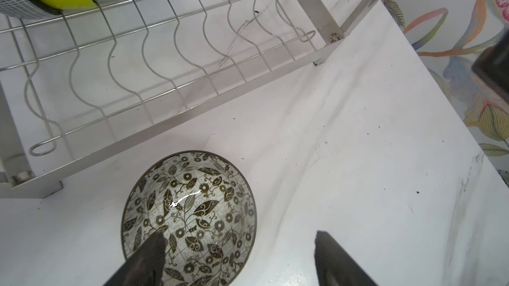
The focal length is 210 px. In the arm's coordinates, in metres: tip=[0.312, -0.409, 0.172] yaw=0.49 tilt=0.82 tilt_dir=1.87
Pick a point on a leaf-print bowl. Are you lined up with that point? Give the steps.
Leaf-print bowl: at (190, 200)
Spot straight below the gripper: (211, 221)
Gap right in the image ≈ -0.024 m
Gap up in the image ≈ 0.022 m
Image right, in the arm's axes = (cos(yaw), sin(yaw)) = (cos(0.49), sin(0.49)) = (0.882, 0.471)
Image up, in the arm's axes = (-sin(yaw), cos(yaw)) = (-0.471, 0.882)
Move = gap right · image right + gap up · image up = -0.024 · (0.882, 0.471) + 0.022 · (-0.471, 0.882) = (-0.032, 0.008) m
New position = tip + move = (0.312, -0.409) + (-0.032, 0.008) = (0.280, -0.401) m
Length of the move = √((-0.032)² + 0.008²) = 0.033 m
Lined up (within 0.02 m)? 0.033 ≥ 0.02, so no
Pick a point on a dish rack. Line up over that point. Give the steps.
Dish rack: at (88, 80)
Spot straight below the gripper: (211, 221)
Gap right in the image ≈ -0.155 m
Gap up in the image ≈ 0.153 m
Image right, in the arm's axes = (cos(yaw), sin(yaw)) = (cos(0.49), sin(0.49)) = (0.882, 0.471)
Image up, in the arm's axes = (-sin(yaw), cos(yaw)) = (-0.471, 0.882)
Move = gap right · image right + gap up · image up = -0.155 · (0.882, 0.471) + 0.153 · (-0.471, 0.882) = (-0.209, 0.062) m
New position = tip + move = (0.312, -0.409) + (-0.209, 0.062) = (0.103, -0.347) m
Length of the move = √((-0.209)² + 0.062²) = 0.218 m
Lined up before the move (within 0.02 m)? 0.218 ≥ 0.02, so no
